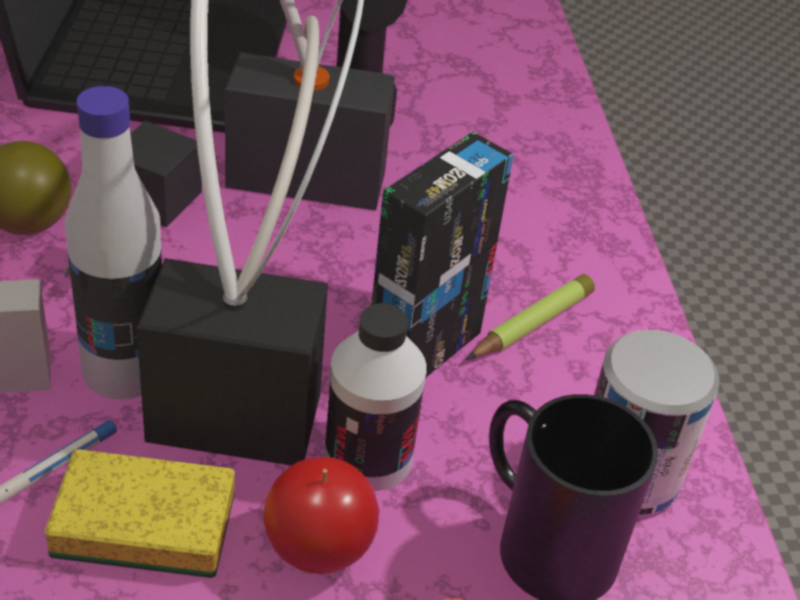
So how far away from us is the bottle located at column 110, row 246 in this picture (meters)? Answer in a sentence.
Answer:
The distance from the camera to the bottle located at column 110, row 246 is 0.810 m.
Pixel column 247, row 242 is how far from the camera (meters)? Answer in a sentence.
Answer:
The distance between the camera and pixel column 247, row 242 comes out to 1.038 m.
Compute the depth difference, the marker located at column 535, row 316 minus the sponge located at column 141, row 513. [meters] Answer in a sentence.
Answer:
Along the optical axis, the marker located at column 535, row 316 is offset behind the sponge located at column 141, row 513 by 0.179 m.
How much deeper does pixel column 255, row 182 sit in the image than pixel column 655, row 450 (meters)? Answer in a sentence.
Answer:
The camera's distance to pixel column 255, row 182 is greater than its distance to pixel column 655, row 450 by 0.310 m.
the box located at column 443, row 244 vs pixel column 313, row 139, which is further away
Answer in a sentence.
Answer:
Between pixel column 313, row 139 and the box located at column 443, row 244, the one that lies farther from the camera is pixel column 313, row 139.
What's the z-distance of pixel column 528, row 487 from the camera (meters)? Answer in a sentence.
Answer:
The distance from the camera to pixel column 528, row 487 is 0.768 m.
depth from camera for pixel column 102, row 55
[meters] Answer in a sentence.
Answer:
Pixel column 102, row 55 lies at roughly 1.190 m from the camera.
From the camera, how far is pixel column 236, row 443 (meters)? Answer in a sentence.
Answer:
The depth at pixel column 236, row 443 is 0.864 m.
